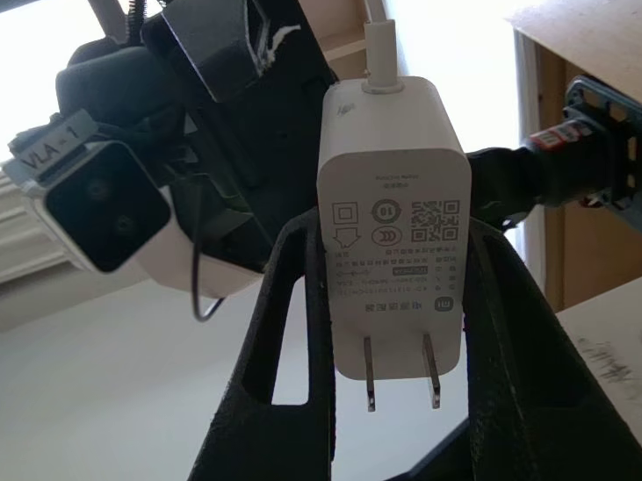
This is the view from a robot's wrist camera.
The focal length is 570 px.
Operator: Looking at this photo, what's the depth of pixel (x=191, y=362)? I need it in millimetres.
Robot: About 2352 millimetres from the camera.
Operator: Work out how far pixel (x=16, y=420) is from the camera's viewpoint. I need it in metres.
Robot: 2.318 metres, roughly.
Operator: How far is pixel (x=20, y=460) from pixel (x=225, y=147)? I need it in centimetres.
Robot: It's about 239.3 centimetres.
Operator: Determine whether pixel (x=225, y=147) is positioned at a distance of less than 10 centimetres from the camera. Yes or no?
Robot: No.
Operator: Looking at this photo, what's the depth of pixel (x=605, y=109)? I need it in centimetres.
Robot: Looks like 55.9 centimetres.
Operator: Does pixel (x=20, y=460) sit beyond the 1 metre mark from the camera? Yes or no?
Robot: Yes.
